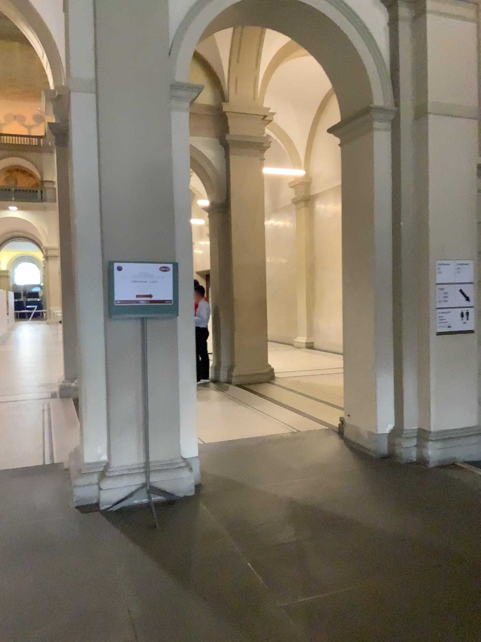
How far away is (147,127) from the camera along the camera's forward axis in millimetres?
4055

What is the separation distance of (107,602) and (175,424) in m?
1.65

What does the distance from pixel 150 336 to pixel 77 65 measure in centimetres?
213

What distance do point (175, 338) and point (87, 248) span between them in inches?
38.4

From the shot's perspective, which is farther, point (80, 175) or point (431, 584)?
point (80, 175)

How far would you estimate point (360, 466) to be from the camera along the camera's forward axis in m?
4.65

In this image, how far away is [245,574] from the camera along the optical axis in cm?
296

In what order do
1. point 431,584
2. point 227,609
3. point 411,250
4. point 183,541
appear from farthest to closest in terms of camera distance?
point 411,250, point 183,541, point 431,584, point 227,609

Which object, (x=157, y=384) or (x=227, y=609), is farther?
(x=157, y=384)

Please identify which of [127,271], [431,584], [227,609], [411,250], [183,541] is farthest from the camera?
[411,250]

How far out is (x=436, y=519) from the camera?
3.59m

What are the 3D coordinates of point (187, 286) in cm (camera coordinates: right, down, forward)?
(-41, -22, 426)

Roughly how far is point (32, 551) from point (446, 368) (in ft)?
12.0

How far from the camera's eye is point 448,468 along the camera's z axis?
4570 mm

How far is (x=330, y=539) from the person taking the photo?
3338 millimetres

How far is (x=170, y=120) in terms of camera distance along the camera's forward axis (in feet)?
13.7

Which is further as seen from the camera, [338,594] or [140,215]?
[140,215]

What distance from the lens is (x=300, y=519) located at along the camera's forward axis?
3637 millimetres

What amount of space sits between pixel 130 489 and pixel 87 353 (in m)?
1.08

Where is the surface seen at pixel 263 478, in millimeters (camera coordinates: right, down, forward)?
(193, 1351, 4398)

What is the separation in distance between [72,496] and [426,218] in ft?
12.3

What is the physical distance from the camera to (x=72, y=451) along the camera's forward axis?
4.80 metres

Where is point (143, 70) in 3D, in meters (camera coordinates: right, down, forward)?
(-0.72, -1.82, 4.02)
